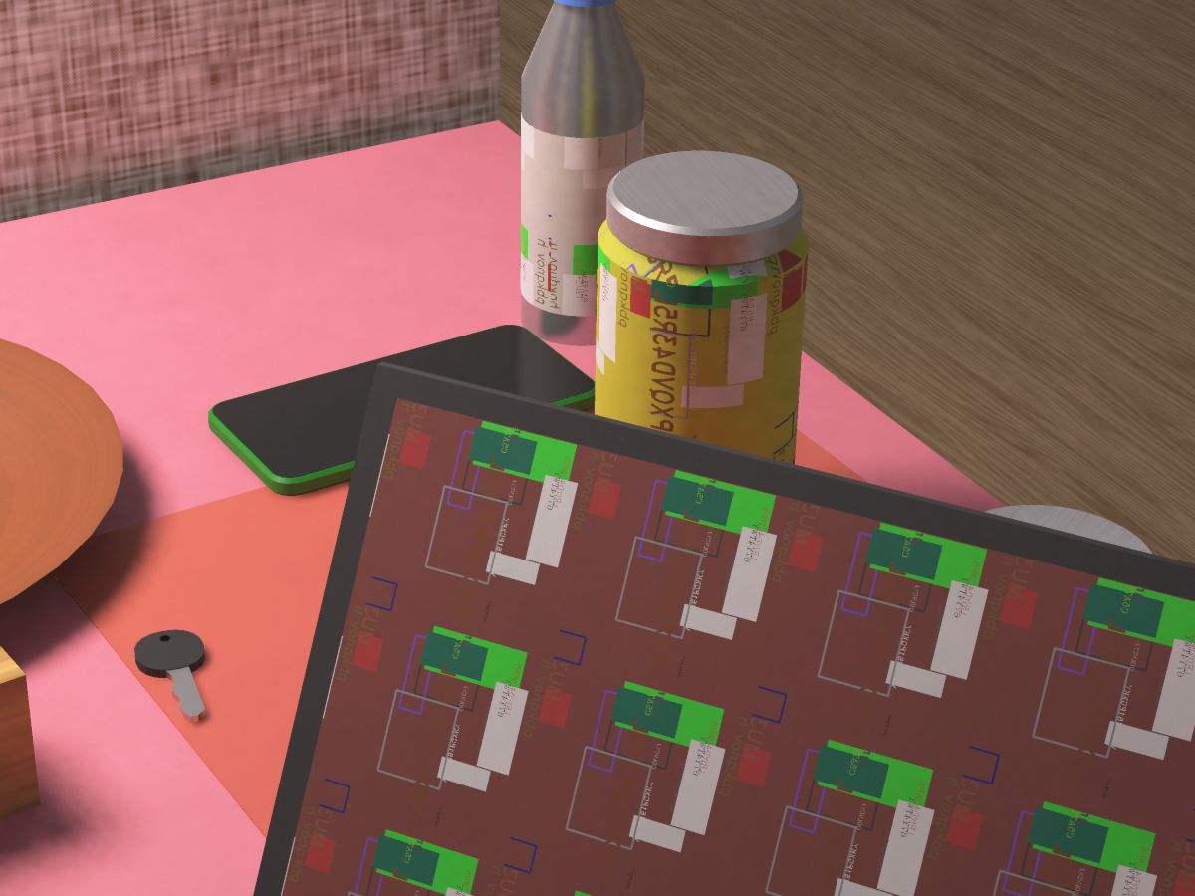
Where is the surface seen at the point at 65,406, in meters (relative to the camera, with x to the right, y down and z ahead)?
(-0.214, -0.017, 1.071)

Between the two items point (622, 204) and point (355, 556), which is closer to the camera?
point (355, 556)

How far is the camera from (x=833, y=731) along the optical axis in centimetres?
71.6

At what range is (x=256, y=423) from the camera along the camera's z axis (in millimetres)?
1084

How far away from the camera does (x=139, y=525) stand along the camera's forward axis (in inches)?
40.59

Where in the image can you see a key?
(175, 666)

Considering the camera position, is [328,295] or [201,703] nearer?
[201,703]

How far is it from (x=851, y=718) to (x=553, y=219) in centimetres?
46.5

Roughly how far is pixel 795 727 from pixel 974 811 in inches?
2.11

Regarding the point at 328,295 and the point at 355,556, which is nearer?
the point at 355,556

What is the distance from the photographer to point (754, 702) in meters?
0.724

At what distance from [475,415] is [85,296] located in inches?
19.11

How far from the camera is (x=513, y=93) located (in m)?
3.073

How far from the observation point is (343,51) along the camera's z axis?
133.8 cm

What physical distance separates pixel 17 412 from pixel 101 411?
4.1 centimetres

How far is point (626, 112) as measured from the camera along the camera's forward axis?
3.668 ft

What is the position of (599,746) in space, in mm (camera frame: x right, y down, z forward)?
(1, 83, 740)

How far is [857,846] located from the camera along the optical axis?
28.02 inches
